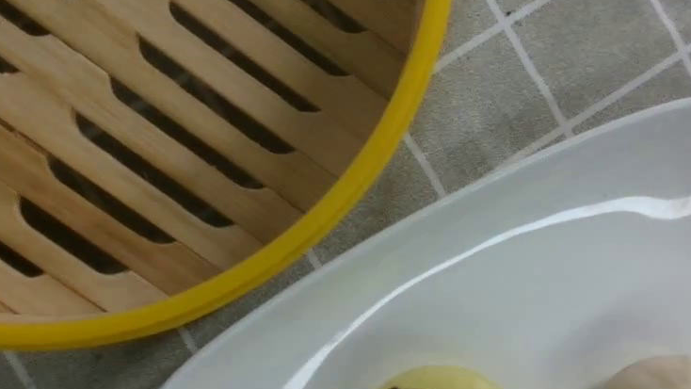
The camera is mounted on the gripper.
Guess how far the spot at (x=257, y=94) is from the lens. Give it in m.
About 0.248 m

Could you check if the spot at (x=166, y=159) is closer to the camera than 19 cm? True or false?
False

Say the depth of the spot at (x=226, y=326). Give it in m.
About 0.271 m

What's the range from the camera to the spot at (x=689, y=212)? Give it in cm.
About 28.1 cm

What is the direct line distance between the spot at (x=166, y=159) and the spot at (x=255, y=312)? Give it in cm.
About 5.3 cm

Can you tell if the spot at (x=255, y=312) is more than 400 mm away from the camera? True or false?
False

